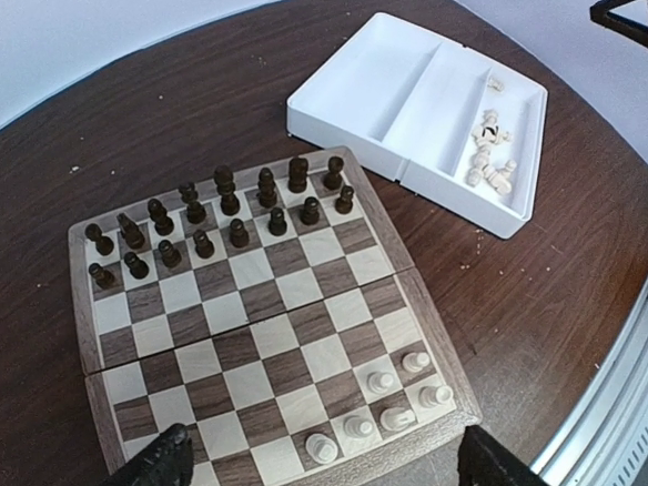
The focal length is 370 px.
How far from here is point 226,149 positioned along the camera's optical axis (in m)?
0.384

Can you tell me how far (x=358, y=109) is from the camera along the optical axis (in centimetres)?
42.5

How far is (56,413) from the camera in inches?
9.55

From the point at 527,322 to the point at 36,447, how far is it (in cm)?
47.3

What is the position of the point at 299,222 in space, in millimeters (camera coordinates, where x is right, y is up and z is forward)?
(-21, 18, 321)

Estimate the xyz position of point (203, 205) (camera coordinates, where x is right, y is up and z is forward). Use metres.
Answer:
(-0.107, 0.033, 0.321)

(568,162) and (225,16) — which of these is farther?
(225,16)

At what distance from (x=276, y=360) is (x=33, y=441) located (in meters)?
0.239

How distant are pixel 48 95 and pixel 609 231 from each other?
0.800 meters

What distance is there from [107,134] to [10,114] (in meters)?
0.211

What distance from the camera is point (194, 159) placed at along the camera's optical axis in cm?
37.5

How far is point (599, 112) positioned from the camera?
52.2cm

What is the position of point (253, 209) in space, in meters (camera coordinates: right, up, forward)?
(-0.062, 0.030, 0.323)

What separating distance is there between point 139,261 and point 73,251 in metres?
0.082

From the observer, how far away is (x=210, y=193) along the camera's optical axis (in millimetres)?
327

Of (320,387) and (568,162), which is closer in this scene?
(320,387)

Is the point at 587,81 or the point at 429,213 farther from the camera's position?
the point at 587,81

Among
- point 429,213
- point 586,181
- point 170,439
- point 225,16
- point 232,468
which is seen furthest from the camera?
point 225,16

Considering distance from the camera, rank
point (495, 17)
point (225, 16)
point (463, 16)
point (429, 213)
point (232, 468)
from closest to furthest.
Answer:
point (232, 468), point (429, 213), point (225, 16), point (463, 16), point (495, 17)

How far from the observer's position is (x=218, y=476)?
0.221m

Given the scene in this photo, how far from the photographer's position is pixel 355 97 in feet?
1.427

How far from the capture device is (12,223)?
0.319 meters

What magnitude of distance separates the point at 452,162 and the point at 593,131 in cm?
32.3
